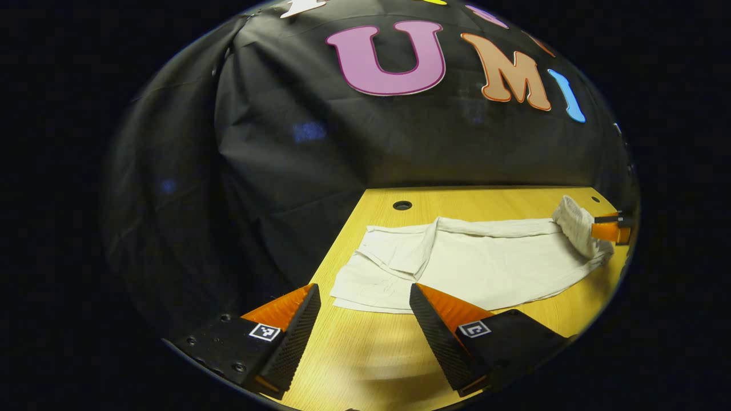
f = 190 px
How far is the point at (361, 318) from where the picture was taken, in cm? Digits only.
21.8
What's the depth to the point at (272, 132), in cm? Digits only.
46.7
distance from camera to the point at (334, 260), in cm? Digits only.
36.1
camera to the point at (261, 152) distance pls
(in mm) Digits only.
502
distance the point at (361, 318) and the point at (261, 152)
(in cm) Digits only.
58.2
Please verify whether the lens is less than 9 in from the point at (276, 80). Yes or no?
No.
